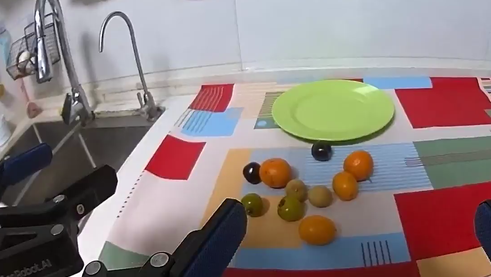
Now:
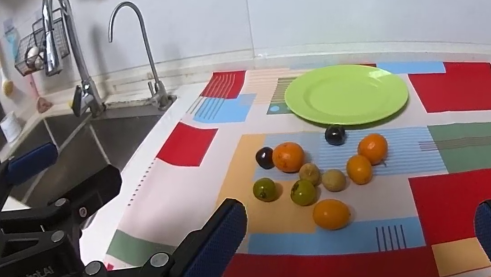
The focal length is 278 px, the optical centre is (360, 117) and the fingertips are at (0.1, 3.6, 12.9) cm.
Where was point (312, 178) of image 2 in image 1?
[298, 194]
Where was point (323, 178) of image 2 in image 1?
[309, 194]
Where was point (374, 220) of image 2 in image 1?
[359, 236]
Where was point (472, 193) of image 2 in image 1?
[456, 208]
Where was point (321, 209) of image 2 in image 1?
[307, 225]
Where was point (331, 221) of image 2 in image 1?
[317, 237]
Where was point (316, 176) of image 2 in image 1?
[302, 191]
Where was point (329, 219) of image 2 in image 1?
[315, 235]
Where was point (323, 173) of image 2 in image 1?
[309, 189]
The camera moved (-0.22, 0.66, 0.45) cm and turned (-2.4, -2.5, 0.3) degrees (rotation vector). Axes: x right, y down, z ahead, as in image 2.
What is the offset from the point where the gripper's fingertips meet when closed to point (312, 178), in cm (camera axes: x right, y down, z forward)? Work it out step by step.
In image 1: (298, 194)
Lens distortion: small
Corrected for the turn = (298, 194) rotated by (2.4, 2.5, -0.3) degrees = (312, 181)
Shift in y = 181 - 178 = 3 px, too small to triangulate
Depth: about 31.9 cm
Right of the camera = (x - centre x) * depth / focal length = (312 - 360) * 31.9 / 278 = -5.5 cm
Down from the camera = (y - centre y) * depth / focal length = (178 - 117) * 31.9 / 278 = 7.0 cm
Offset = (right, down, depth) - fingertips = (-5.5, 7.0, 31.9) - (0.1, 3.6, 12.9) = (-5.6, 3.4, 19.0) cm
Would closing now pinch that exact spot? no
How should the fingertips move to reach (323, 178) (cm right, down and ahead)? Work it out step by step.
In image 1: (309, 194)
Lens distortion: small
Corrected for the turn = (309, 194) rotated by (2.4, 2.5, -0.3) degrees = (322, 181)
Shift in y = 181 - 178 = 3 px, too small to triangulate
Depth: about 32.1 cm
Right of the camera = (x - centre x) * depth / focal length = (323 - 360) * 32.1 / 278 = -4.3 cm
Down from the camera = (y - centre y) * depth / focal length = (178 - 117) * 32.1 / 278 = 7.0 cm
Offset = (right, down, depth) - fingertips = (-4.3, 7.0, 32.1) - (0.1, 3.6, 12.9) = (-4.4, 3.4, 19.2) cm
Would closing now pinch that exact spot? no
